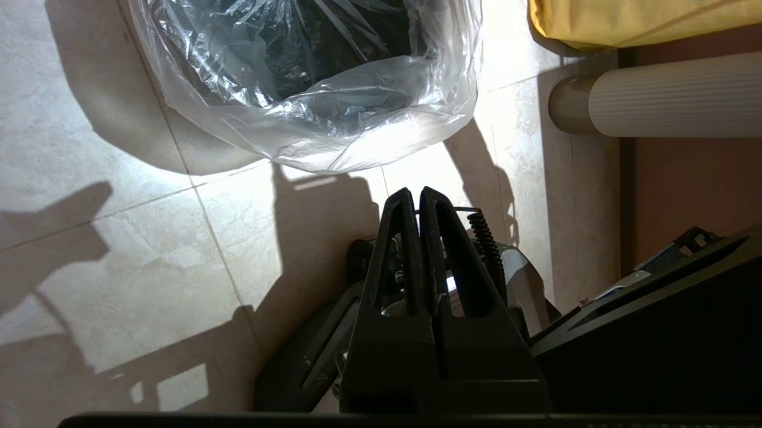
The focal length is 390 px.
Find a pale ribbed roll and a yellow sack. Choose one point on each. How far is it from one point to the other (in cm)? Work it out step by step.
Pale ribbed roll: at (689, 98), depth ~ 71.9 cm
Yellow sack: at (588, 22), depth ~ 78.0 cm
Difference in the image plane ~ 23.3 cm
Depth difference = 78.0 - 71.9 = 6.1 cm
Distance = sqrt(difference in the image plane**2 + depth difference**2) = sqrt(23.3**2 + 6.1**2) = 24.1 cm
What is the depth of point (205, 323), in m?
0.570
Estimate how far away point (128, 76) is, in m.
0.469
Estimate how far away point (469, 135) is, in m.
0.811
